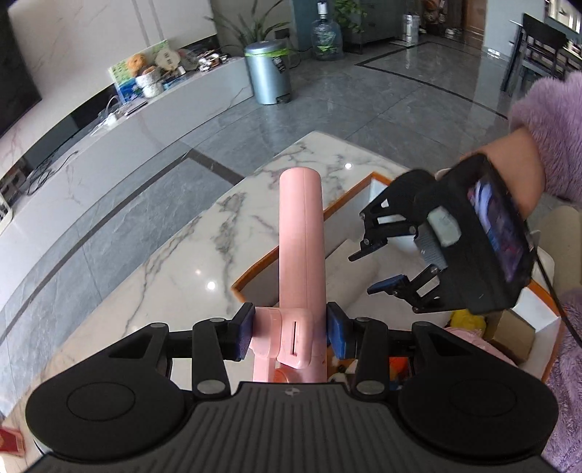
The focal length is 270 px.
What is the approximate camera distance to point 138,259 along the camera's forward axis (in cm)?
95.8

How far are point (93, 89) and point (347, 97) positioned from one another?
155.2 centimetres

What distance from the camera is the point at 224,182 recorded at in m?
1.15

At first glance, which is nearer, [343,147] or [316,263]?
[316,263]

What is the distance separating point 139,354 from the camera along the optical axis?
2.86 inches

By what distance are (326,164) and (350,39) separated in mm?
2350

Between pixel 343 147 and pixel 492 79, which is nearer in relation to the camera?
pixel 343 147

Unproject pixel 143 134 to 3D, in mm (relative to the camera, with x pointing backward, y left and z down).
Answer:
(-1263, 830, -603)

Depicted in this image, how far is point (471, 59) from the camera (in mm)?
2146

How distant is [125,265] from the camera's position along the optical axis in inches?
37.29

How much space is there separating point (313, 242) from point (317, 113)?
1.47m

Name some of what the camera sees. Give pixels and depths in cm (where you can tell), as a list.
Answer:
- grey bin (267, 73): 137.3 cm
- orange-rimmed white box (349, 198)
- white marble table (182, 262): 39.0 cm
- purple fleece sleeve (553, 127)

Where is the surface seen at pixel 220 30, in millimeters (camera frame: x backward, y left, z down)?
(-1370, 482, -1442)

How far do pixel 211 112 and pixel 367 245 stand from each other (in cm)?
166.0

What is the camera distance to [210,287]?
1.176ft

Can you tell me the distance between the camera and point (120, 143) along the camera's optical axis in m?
1.19

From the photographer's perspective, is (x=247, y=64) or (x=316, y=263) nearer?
(x=316, y=263)

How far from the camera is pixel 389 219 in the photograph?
18.0cm
